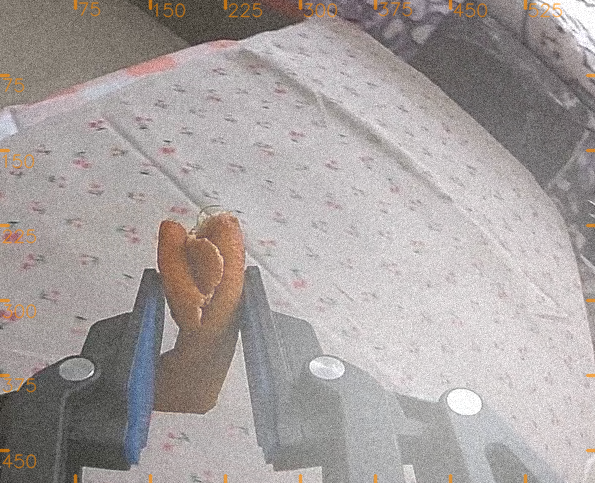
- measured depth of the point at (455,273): 40.9 cm
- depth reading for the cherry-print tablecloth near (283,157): 40.8 cm
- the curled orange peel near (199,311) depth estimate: 10.3 cm
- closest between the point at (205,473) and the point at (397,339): the point at (205,473)
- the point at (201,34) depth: 82.5 cm
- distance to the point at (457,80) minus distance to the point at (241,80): 13.1 cm
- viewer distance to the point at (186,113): 39.9 cm
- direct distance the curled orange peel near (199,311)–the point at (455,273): 35.2 cm
